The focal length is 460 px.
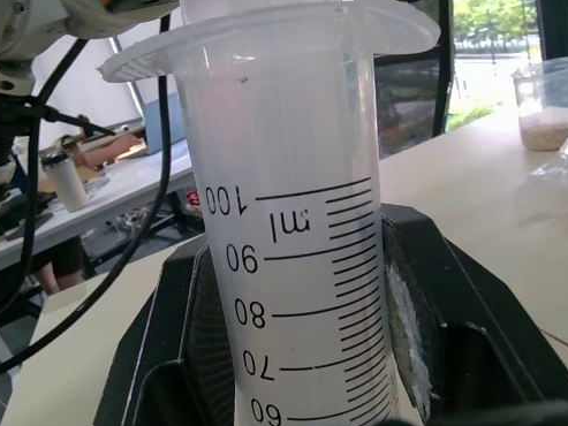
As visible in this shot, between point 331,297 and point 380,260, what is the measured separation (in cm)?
1.1

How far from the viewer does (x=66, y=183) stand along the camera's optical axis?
0.949 metres

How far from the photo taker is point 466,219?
0.449 meters

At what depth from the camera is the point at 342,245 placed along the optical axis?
0.236ft

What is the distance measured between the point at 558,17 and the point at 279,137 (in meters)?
1.149

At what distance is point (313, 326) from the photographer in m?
0.075

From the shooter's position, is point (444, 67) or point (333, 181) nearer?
point (333, 181)

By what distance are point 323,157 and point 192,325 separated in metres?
0.031

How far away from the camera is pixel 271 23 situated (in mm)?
65

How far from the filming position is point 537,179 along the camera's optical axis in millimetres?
480

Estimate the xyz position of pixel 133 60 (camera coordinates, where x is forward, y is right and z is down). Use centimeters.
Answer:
(7.1, -2.4, -2.4)

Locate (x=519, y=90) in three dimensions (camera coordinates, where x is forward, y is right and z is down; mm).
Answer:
(527, 264, -138)

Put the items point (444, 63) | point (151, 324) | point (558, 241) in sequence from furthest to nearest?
1. point (444, 63)
2. point (558, 241)
3. point (151, 324)

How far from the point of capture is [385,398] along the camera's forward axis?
85 millimetres

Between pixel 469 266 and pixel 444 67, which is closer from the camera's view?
pixel 469 266

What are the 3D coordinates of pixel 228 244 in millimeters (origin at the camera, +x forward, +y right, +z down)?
(74, -9, 5)

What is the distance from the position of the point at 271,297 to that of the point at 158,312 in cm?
1.8

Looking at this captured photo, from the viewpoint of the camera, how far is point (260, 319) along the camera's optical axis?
0.074 meters

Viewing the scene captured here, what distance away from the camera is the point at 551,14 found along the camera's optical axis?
982 mm

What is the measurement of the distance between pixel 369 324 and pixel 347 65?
43 millimetres

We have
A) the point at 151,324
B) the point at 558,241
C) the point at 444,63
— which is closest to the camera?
the point at 151,324

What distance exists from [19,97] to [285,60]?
195mm

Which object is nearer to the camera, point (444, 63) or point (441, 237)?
point (441, 237)
